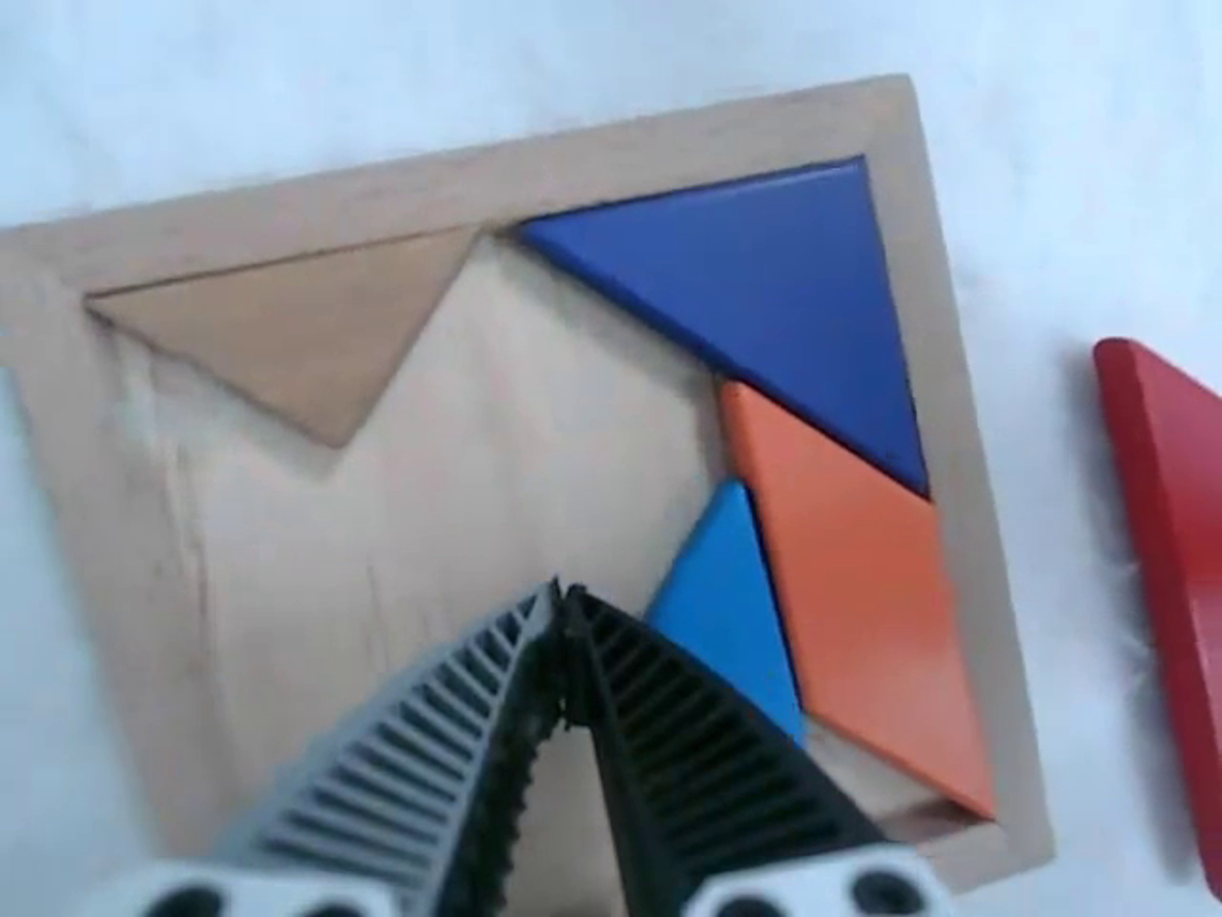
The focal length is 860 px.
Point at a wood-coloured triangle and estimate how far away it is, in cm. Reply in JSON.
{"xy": [308, 335], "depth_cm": 10.7}
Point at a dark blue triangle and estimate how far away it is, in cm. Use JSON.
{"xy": [764, 287], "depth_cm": 11.7}
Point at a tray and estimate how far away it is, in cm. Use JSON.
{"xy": [480, 182], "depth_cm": 11.1}
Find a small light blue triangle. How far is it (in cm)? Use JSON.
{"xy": [726, 602], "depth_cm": 11.8}
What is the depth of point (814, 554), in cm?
12.0
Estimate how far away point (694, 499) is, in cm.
12.4
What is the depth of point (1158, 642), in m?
0.136
